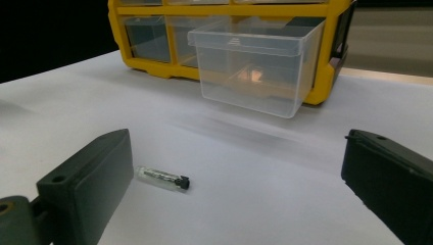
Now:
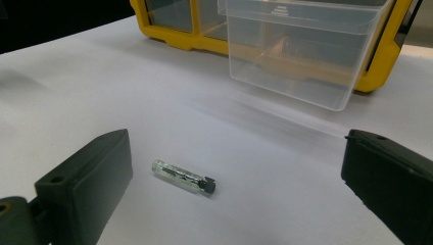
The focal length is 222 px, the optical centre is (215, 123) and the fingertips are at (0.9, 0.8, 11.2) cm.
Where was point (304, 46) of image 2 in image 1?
[268, 71]
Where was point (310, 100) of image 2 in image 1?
[268, 112]
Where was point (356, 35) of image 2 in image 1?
[290, 57]
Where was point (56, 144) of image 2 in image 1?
[45, 160]
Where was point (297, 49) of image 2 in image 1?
[261, 73]
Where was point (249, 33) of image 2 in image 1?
[218, 61]
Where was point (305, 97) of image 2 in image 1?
[264, 109]
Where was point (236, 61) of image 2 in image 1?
[207, 84]
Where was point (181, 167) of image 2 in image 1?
[160, 170]
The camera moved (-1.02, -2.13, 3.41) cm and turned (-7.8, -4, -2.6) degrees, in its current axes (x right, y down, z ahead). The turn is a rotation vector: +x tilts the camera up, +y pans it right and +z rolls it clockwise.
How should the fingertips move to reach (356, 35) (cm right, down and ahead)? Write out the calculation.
Same point in image 1: (290, 57)
Lens distortion: small
Corrected for the turn = (290, 57) rotated by (7.8, 4, 2.6) degrees = (316, 24)
Shift in x = 316 - 356 = -40 px
Pixels from centre = 316 - 215 = 101 px
Depth = (focal length · move right - pixels from centre · move ahead) / shift = (222 · (-1.02) - 101 · 3.41) / (-40) = (-226.44 - 344.41) / (-40) = -570.85 / (-40) = 14.3 cm
Right of the camera = (x - centre x) · depth / focal length = (356 - 215) · 14.3 / 222 = 9.1 cm
Down from the camera = (y - centre y) · depth / focal length = (35 - 123) · 14.3 / 222 = -5.7 cm
From the fingertips = (right, down, depth) - fingertips = (9.1, -5.7, 14.3) - (0.9, 0.8, 11.2) = (8.2, -6.5, 3.1) cm
Would the fingertips close on that exact spot? no
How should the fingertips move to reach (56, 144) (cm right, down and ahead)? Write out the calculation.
Same point in image 1: (45, 160)
Lens distortion: small
Corrected for the turn = (45, 160) rotated by (7.8, 4, 2.6) degrees = (69, 121)
Shift in y = 121 - 144 = -23 px
Pixels from centre = 121 - 123 = -2 px
Depth = (focal length · move down - pixels from centre · move ahead) / shift = (222 · (-2.13) - (-2) · 3.41) / (-23) = (-472.86 - (-6.82)) / (-23) = -466.04 / (-23) = 20.3 cm
Right of the camera ≈ -14.7 cm
Down from the camera ≈ 2.0 cm
From the fingertips = (right, down, depth) - fingertips = (-14.7, 2.0, 20.3) - (0.9, 0.8, 11.2) = (-15.6, 1.2, 9.1) cm
Would the fingertips close on that exact spot? no
